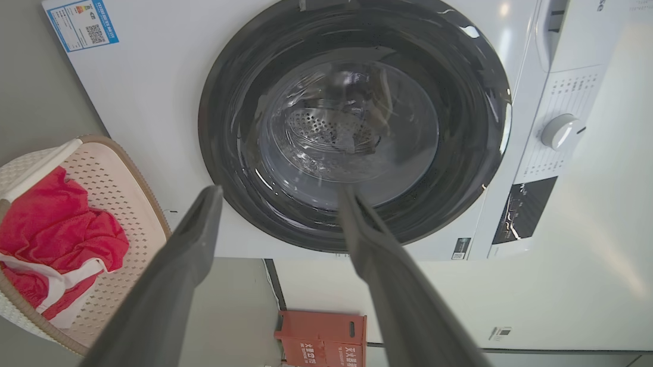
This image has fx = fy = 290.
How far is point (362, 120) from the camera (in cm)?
54.5
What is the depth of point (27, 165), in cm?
33.9
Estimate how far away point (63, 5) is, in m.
0.471
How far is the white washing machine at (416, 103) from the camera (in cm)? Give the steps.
Real size ≈ 88.0 cm
Edges: (93, 103), (592, 103)
Size in the image = 592 − 93 = 499 px
Depth = focal length × real size ÷ size in the image = 290 × 88.0 ÷ 499 = 51.1 cm
